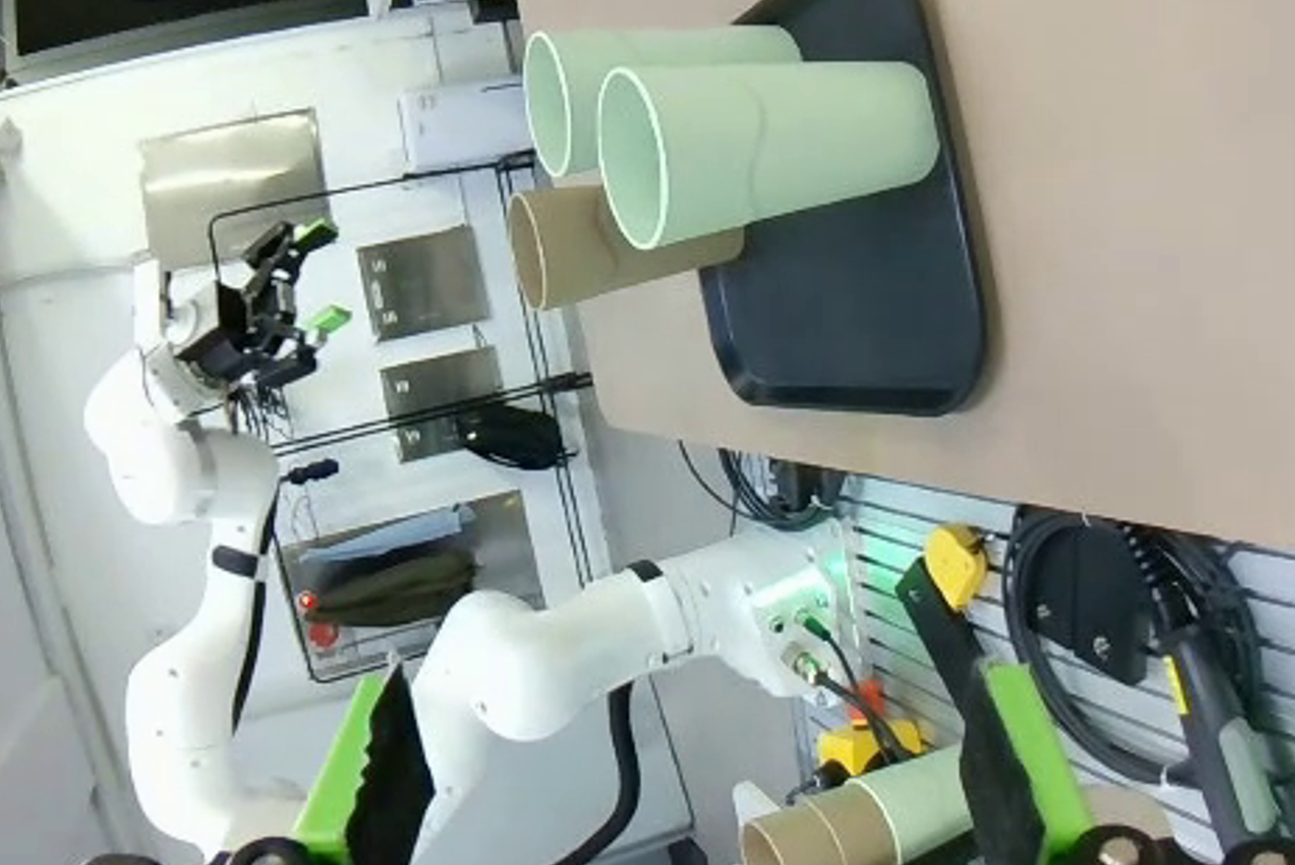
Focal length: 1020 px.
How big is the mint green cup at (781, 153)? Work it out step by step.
True size ≈ 17.3 cm
Endpoints: (599, 159), (938, 149)
Size in the image = sqrt((938 - 599)^2 + (159 - 149)^2) = 339 px
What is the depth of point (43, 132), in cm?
374.3
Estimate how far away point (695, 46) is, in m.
0.572
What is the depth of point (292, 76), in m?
4.088
